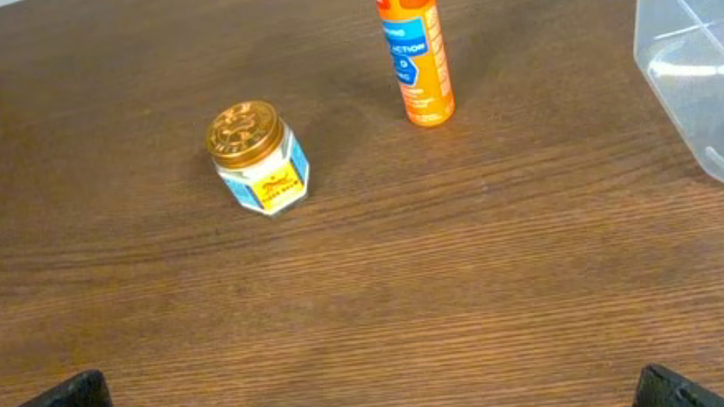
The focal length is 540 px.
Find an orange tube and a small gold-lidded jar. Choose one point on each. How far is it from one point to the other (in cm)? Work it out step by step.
Orange tube: at (401, 18), depth ≈ 25.4 cm
Small gold-lidded jar: at (254, 159), depth ≈ 26.2 cm
Offset in the image plane ≈ 9.7 cm
Depth offset = 26.2 - 25.4 = 0.8 cm
Straight-line distance = √(offset in the image plane² + depth offset²) = √(9.7² + 0.8²) = 9.7 cm
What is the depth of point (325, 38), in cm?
39.2
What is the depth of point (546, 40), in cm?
32.7
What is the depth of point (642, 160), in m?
0.255
